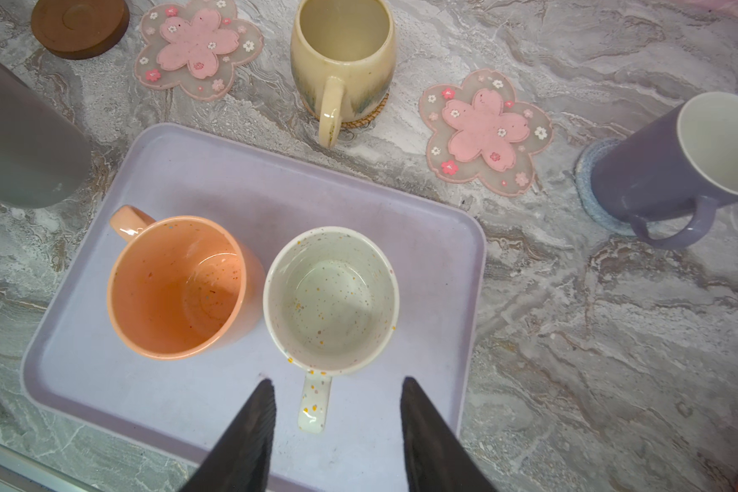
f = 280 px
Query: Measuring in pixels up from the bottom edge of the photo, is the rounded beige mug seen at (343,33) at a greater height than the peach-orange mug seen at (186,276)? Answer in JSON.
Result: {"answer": "yes"}
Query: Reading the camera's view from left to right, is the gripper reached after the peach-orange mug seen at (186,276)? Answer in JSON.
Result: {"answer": "yes"}
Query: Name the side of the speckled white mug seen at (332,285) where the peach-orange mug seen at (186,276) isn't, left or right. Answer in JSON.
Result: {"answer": "right"}
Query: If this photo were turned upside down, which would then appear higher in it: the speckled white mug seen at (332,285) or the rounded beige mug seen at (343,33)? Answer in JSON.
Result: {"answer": "the speckled white mug"}
